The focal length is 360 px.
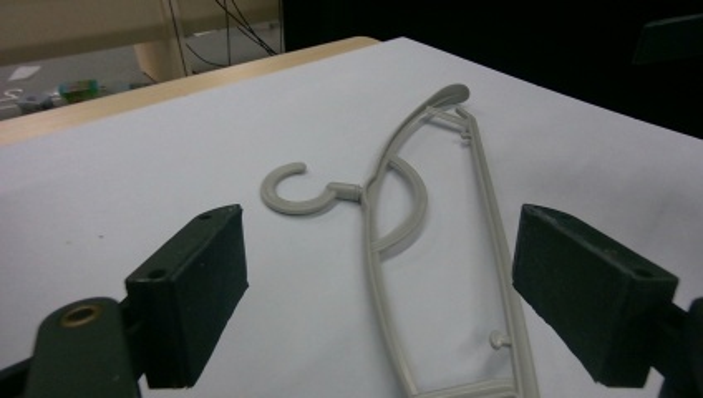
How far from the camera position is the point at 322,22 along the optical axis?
1456 mm

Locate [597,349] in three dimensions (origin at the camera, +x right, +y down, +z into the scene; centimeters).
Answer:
(5.1, 3.1, 7.3)

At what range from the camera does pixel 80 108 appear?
415 mm

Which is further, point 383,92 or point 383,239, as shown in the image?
point 383,92

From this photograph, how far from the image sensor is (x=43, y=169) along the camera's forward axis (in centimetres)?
28.8

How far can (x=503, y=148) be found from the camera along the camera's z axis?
0.376 m

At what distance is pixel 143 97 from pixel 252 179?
251 mm

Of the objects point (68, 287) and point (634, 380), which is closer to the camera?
point (634, 380)

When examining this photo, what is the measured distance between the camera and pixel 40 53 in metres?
1.317

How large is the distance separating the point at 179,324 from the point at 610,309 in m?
0.083

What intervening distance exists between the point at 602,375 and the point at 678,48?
0.258m

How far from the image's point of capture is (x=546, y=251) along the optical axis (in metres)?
0.088

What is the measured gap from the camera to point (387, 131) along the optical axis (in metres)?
0.383

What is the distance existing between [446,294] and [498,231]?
0.255ft

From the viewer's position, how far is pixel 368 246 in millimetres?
246

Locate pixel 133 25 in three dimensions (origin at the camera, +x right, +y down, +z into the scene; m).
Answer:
(-0.875, -0.700, 1.439)

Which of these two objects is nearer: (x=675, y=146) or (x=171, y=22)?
(x=675, y=146)

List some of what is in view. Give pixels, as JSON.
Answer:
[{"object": "hanger", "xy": [390, 216]}]
